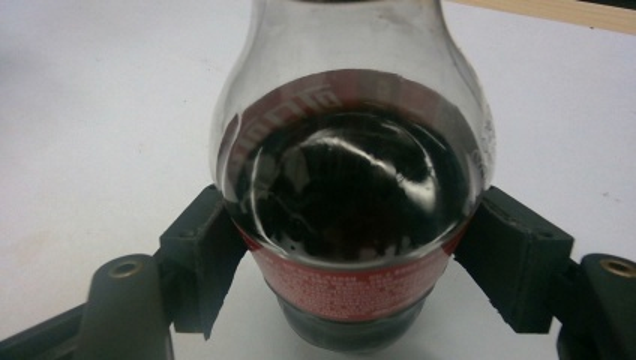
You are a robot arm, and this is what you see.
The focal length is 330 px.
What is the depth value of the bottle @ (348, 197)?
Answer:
approximately 6.5 cm
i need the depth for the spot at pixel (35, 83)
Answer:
approximately 29.5 cm
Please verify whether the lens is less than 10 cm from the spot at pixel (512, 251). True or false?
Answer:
true
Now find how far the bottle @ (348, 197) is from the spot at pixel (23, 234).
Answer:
approximately 22.1 cm
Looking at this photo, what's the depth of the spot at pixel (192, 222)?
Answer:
approximately 7.4 cm
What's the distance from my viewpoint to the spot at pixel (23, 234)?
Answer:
approximately 19.1 cm
